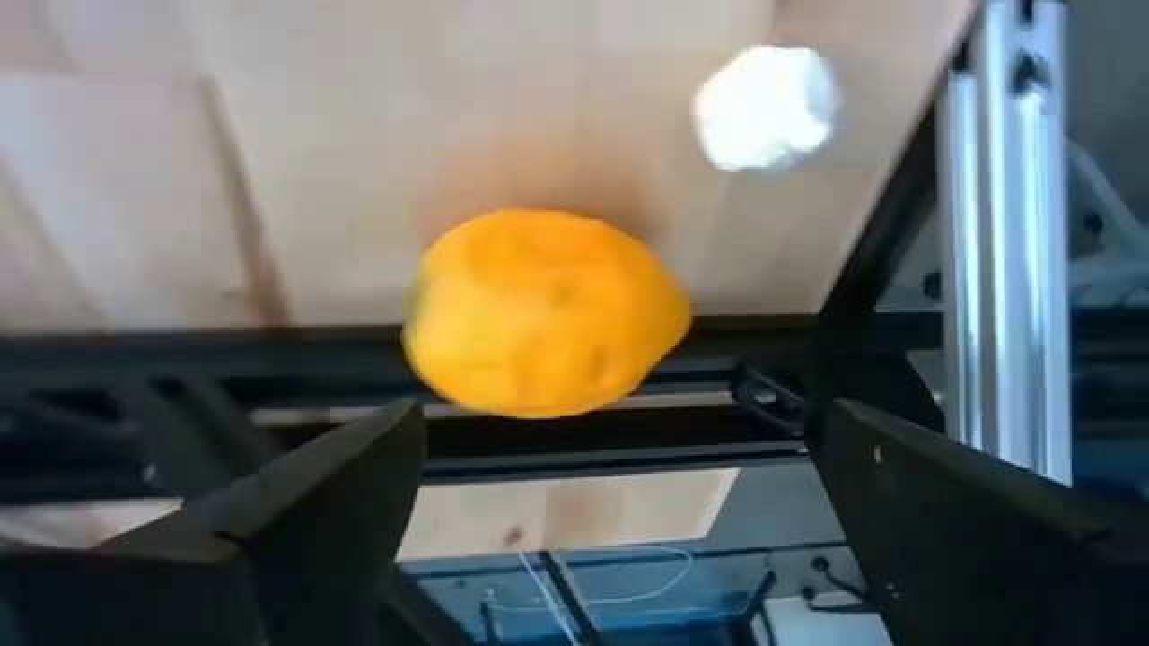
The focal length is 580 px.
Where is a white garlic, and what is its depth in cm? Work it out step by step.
Pixel: (767, 108)
Opposite edges: (692, 108), (837, 108)
Size in the image = 837 − 692 = 145 px
Physical size ≈ 3.5 cm
Distance from the camera = focal length × physical size / size in the image = 580 × 3.5 / 145 = 14.0 cm
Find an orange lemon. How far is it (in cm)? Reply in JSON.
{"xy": [544, 338], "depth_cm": 13.9}
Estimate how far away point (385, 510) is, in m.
0.088
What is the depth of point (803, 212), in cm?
18.4
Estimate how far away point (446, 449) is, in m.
0.223
